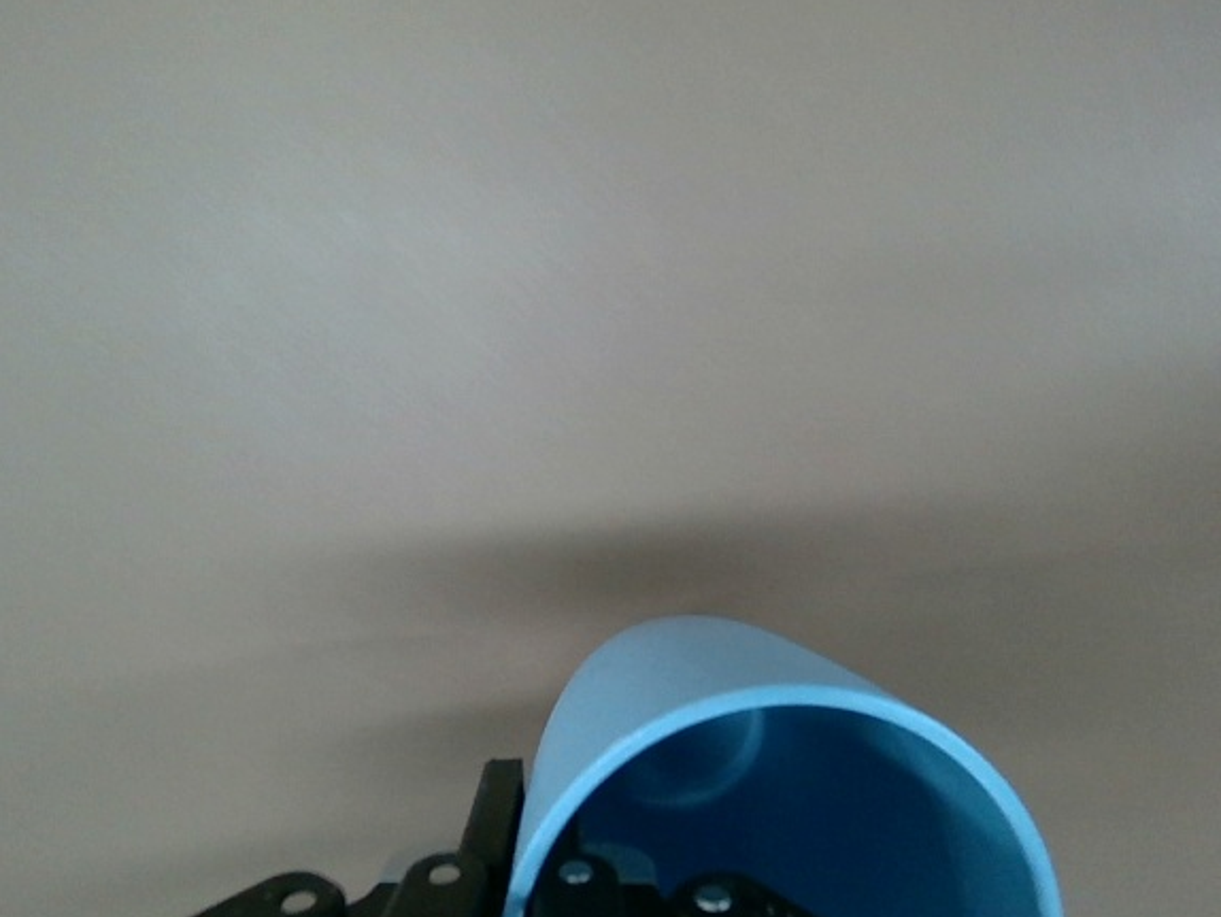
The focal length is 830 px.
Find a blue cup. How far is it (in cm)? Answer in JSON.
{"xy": [709, 745], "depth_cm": 23.5}
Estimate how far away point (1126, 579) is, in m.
0.30
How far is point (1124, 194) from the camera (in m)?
0.28
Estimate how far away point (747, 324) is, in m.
0.28
